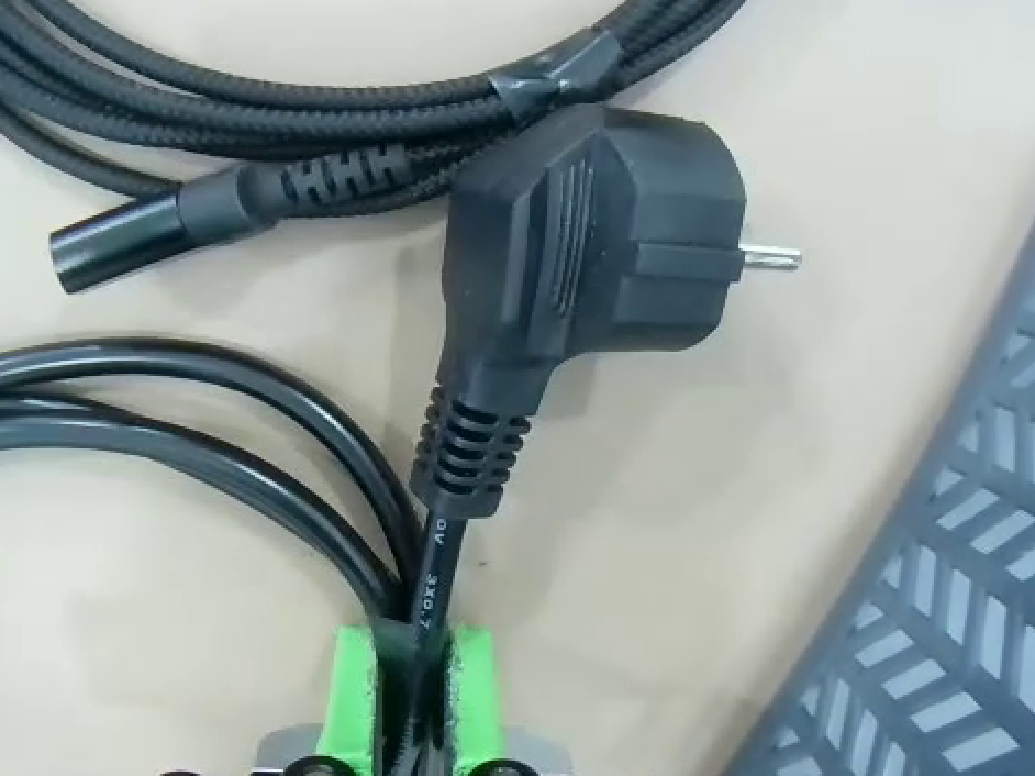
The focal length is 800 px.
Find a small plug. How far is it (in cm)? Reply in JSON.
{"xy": [596, 227], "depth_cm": 9.9}
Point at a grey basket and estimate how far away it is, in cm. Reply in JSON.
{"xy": [961, 768], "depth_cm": 11.3}
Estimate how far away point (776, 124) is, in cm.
13.2
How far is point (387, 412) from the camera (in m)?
0.141
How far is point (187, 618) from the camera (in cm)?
14.9
